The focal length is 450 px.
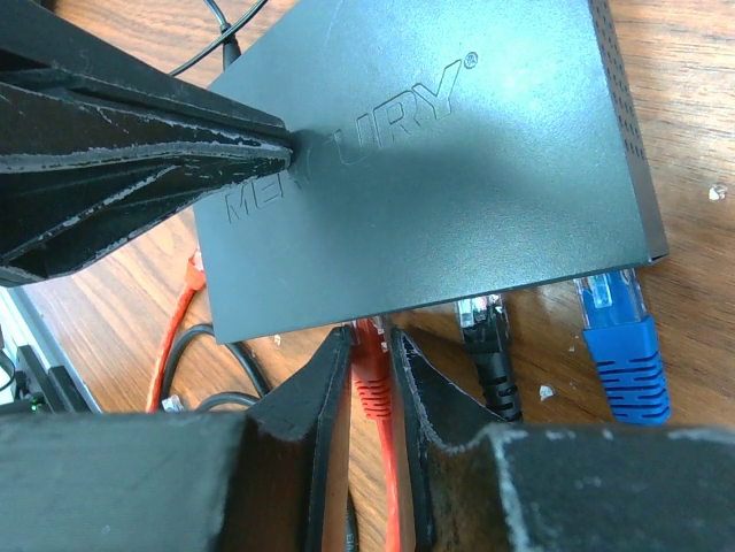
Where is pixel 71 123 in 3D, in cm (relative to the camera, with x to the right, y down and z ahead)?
(-6.0, -3.2, 8.8)

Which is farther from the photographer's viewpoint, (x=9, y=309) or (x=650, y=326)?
(x=9, y=309)

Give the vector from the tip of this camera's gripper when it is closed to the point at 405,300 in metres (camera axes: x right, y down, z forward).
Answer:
(0.009, -0.013, -0.028)

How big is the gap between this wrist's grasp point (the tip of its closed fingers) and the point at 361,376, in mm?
13

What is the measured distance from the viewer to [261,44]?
150mm

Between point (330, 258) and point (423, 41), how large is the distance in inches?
2.52

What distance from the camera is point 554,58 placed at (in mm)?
92

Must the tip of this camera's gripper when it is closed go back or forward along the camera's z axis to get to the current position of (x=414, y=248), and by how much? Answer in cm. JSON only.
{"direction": "back", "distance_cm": 3.1}

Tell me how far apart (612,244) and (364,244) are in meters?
0.064

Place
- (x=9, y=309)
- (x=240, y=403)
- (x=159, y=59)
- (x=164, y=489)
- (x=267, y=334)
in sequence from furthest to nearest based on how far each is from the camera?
(x=9, y=309), (x=159, y=59), (x=240, y=403), (x=267, y=334), (x=164, y=489)

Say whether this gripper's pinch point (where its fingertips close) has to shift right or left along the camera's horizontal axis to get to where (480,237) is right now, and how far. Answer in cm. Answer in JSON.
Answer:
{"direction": "right", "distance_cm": 2.6}

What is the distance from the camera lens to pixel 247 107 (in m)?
0.129

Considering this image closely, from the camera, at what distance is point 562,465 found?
3.2 centimetres

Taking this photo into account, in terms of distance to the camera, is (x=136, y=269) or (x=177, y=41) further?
(x=136, y=269)

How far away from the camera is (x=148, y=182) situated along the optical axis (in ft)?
0.388

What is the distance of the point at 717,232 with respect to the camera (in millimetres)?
98

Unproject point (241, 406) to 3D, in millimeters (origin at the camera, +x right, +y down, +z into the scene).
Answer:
(-66, 60, 221)

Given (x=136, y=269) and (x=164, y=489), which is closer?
(x=164, y=489)

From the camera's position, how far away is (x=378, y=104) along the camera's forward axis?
122mm

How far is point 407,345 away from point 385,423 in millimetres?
39

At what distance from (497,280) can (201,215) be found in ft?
0.426

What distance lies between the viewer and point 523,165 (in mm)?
98

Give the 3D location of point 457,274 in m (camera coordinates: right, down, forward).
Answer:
(0.020, -0.002, 0.111)

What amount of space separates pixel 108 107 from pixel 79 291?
330 millimetres

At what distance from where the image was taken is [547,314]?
0.123 m

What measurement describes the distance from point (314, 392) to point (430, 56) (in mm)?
84

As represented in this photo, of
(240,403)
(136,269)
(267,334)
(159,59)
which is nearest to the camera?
(267,334)
